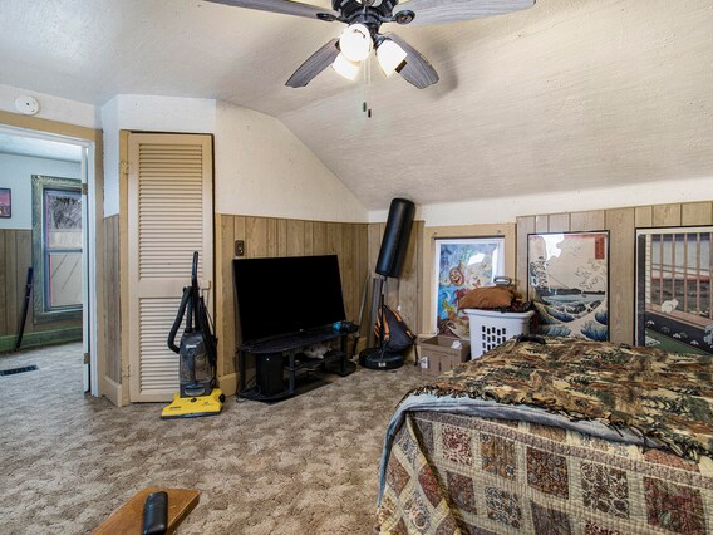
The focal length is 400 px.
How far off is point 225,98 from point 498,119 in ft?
6.87

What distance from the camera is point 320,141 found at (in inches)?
146

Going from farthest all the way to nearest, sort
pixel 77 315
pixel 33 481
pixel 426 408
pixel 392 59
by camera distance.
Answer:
pixel 77 315 → pixel 33 481 → pixel 392 59 → pixel 426 408

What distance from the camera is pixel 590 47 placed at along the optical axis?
2.07m

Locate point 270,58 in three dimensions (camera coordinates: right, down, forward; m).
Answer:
(-0.53, -1.29, 2.46)

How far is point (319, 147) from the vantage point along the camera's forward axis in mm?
3829

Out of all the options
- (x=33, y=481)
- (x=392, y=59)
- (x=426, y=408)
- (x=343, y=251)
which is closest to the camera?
(x=426, y=408)

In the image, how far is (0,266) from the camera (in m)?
4.81

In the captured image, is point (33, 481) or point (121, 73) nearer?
point (33, 481)

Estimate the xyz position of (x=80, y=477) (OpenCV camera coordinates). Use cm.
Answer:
(-146, 112, 213)

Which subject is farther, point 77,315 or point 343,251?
point 77,315

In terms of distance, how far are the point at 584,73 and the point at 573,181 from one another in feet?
3.39

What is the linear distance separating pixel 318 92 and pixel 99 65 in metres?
1.42

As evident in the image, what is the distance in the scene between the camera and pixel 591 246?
120 inches

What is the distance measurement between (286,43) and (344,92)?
714 mm

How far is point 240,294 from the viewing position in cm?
320

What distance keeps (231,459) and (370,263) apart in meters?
2.73

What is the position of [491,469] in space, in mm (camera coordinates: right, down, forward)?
(417, 622, 1217)

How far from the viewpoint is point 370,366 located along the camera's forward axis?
391 centimetres

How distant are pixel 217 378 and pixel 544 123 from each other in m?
3.07

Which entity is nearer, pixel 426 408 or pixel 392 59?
pixel 426 408

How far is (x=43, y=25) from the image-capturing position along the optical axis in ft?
7.04

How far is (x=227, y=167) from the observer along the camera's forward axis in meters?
3.27
